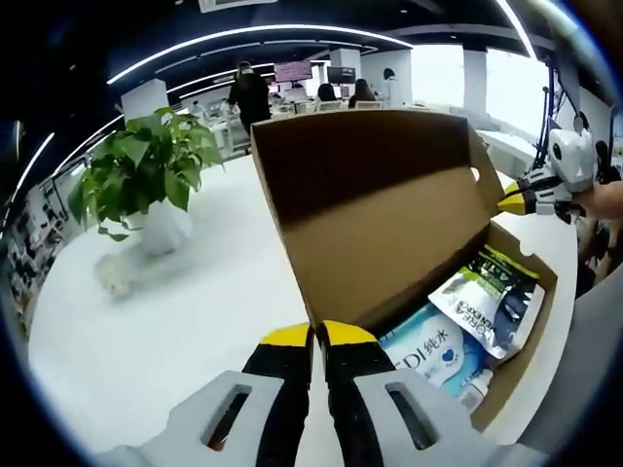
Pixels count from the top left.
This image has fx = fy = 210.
Input: How far does the spot at 385,63 sit from the spot at 255,212?
[A] 6602 millimetres [B] 10063 millimetres
Output: A
Input: How distant is the spot at 437,83 from the spot at 300,204?
[A] 12049 millimetres [B] 5663 millimetres
Output: B
Input: Tell me by how much the spot at 255,212 is farther from the camera than the spot at 381,279.
[A] 615 millimetres [B] 292 millimetres
Output: B
